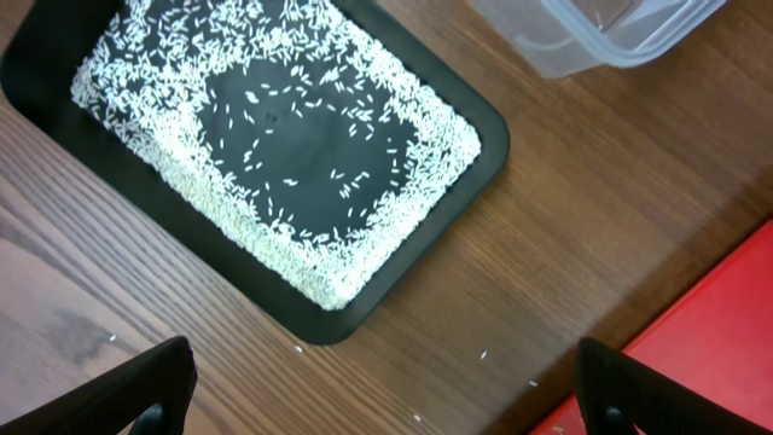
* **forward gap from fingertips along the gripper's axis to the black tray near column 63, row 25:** 20.5 centimeters
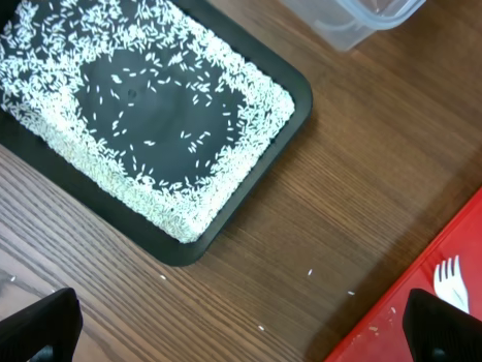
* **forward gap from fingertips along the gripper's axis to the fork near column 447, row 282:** 16.7 centimeters
